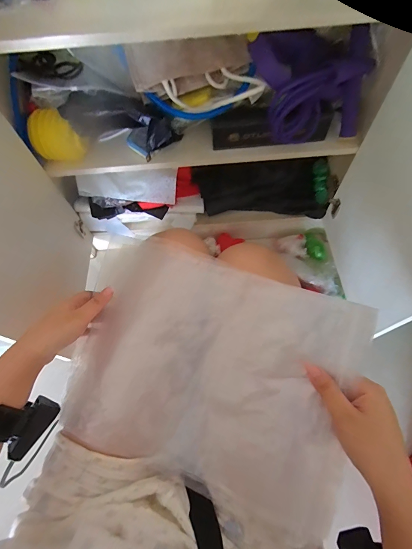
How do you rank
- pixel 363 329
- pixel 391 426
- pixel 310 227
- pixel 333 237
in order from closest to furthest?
pixel 391 426
pixel 363 329
pixel 333 237
pixel 310 227

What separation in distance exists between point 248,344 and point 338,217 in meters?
0.578

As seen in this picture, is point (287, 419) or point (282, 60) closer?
point (287, 419)

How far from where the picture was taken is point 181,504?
34.8 cm

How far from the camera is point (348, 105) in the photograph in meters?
0.625

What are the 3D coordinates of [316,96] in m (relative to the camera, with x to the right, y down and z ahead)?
(0.202, -0.326, 0.570)

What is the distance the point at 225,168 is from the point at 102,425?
2.169ft

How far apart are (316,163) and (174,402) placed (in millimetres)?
724

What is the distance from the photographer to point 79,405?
40.0 centimetres

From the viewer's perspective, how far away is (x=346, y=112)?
24.88 inches

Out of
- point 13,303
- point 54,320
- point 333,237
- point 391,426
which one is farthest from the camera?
point 333,237

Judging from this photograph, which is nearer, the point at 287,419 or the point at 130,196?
the point at 287,419

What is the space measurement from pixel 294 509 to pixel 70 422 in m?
0.283

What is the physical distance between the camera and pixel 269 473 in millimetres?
339

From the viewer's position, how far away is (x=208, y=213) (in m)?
0.890

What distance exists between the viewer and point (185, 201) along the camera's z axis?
2.806 feet

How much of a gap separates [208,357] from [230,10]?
0.500 m

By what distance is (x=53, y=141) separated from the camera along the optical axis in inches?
24.81

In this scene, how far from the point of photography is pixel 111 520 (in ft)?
1.052

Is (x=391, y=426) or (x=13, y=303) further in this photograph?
(x=13, y=303)

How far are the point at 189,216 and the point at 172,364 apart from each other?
1.773 ft

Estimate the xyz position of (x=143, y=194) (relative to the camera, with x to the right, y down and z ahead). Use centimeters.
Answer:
(-15.8, -20.2, 78.1)

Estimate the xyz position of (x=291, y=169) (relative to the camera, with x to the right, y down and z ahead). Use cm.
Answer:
(23.0, -28.5, 84.3)
